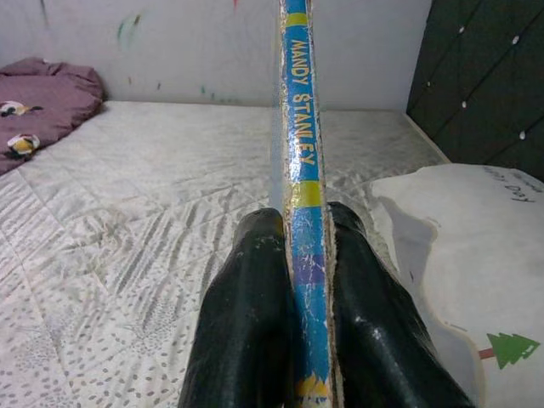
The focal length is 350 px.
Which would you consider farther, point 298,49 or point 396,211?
point 396,211

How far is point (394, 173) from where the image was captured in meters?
0.953

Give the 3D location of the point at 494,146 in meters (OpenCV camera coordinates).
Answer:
(0.527, -0.136, 0.826)

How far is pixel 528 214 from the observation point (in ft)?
1.629

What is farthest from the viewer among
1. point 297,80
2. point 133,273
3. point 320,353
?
point 133,273

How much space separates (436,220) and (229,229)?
39.3cm

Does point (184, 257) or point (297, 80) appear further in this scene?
point (184, 257)

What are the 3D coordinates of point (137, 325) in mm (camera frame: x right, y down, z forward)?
(-204, 182, 517)

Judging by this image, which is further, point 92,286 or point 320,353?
point 92,286

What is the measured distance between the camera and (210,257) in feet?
2.127

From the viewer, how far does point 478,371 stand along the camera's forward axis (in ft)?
1.260

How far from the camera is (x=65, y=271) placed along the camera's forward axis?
1.991 feet

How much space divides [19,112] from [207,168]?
75.7 centimetres

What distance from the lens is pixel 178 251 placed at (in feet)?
2.164

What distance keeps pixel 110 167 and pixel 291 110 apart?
954mm

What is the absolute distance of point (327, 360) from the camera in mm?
60

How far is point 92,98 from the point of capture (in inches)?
50.05

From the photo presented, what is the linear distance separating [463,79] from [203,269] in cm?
87.4

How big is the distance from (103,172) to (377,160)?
2.502ft

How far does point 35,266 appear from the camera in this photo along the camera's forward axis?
2.021 feet

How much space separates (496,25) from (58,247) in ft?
3.597

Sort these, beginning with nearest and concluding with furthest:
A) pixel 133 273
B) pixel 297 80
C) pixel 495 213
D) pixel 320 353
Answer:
pixel 320 353
pixel 297 80
pixel 495 213
pixel 133 273

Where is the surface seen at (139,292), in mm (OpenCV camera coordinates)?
(-221, 147, 570)
